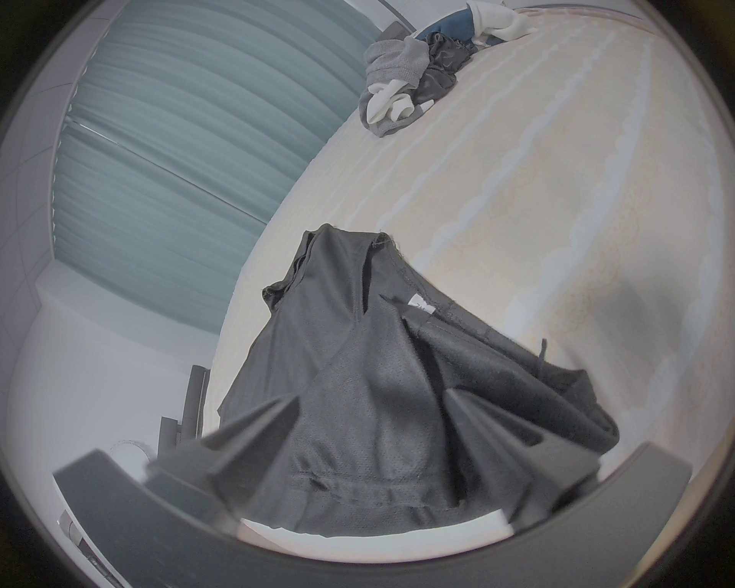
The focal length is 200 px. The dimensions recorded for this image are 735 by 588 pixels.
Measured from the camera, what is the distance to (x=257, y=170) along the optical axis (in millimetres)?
1193

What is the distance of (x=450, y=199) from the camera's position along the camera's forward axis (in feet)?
0.489

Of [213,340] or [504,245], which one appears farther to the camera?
[213,340]

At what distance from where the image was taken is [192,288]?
1.601 meters

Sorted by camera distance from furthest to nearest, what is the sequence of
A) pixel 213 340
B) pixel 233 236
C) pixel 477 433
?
pixel 213 340
pixel 233 236
pixel 477 433

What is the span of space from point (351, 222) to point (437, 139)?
15.2 cm

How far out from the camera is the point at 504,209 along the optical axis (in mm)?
111

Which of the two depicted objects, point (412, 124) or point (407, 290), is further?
point (412, 124)

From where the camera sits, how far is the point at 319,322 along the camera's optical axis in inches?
7.96

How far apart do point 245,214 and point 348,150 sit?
1.302m

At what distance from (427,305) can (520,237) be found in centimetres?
7.1

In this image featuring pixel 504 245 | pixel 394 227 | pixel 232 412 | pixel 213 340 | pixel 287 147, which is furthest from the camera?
pixel 213 340

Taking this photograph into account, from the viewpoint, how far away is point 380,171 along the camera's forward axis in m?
0.258

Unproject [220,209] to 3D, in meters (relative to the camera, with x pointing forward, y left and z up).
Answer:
(1.260, 1.145, 0.666)

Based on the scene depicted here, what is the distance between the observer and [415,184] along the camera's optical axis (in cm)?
19.0

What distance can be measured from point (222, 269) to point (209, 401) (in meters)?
1.367

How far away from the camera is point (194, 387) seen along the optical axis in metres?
1.514

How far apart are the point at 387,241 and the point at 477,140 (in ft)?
0.456

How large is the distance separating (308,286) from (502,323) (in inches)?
8.74

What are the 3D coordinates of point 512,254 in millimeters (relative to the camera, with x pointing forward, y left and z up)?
(99, -85, 23)

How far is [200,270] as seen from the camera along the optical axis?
151.6 cm

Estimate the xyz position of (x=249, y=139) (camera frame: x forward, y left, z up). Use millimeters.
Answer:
(1035, 822, 1080)

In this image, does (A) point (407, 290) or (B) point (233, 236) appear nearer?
(A) point (407, 290)
